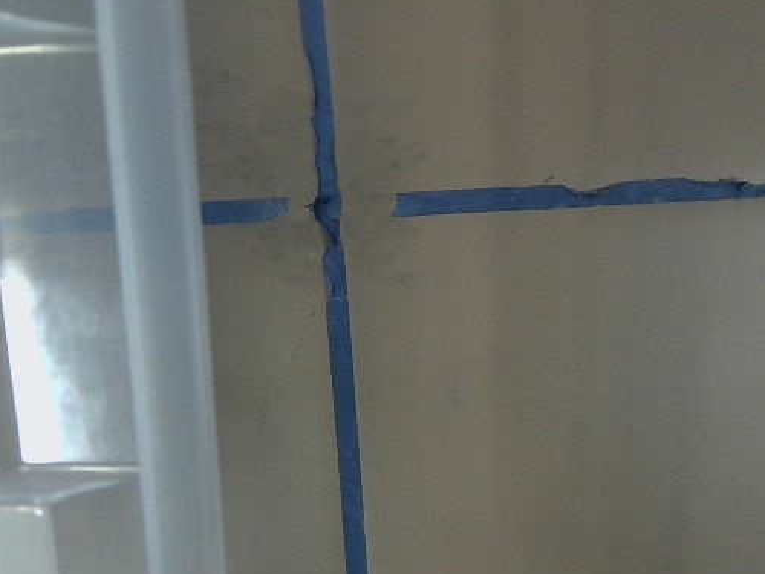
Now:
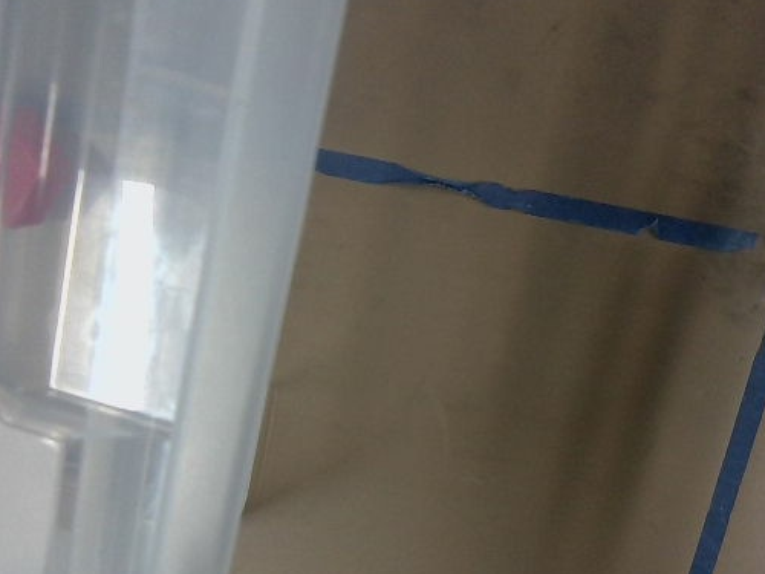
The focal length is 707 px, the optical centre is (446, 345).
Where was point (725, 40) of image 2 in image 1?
[192, 31]
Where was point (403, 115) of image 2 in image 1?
out of view
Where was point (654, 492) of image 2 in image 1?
[282, 456]
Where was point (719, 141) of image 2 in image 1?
[220, 123]
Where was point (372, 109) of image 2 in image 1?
out of view
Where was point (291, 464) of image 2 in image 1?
out of view
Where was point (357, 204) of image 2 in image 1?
out of view
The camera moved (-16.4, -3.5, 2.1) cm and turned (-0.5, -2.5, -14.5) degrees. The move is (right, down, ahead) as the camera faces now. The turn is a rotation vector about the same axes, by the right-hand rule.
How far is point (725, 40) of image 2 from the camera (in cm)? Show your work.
In image 1: (192, 31)
Lens distortion: small
Without the rotation = (192, 31) rotated by (0.5, 2.5, 14.5) degrees = (311, -22)
Disparity in x = 311 - 725 = -414 px
Pixels from centre = 311 - 446 = -135 px
Depth = (focal length * move right - pixels from centre * move ahead) / disparity = (707 * (-16.4) - (-135) * 2.1) / (-414) = (-11594.8 - (-283.5)) / (-414) = -11311.3 / (-414) = 27.3 cm
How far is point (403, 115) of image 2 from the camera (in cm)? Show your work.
In image 1: out of view, so can't triangulate
Estimated depth ~ 28.6 cm
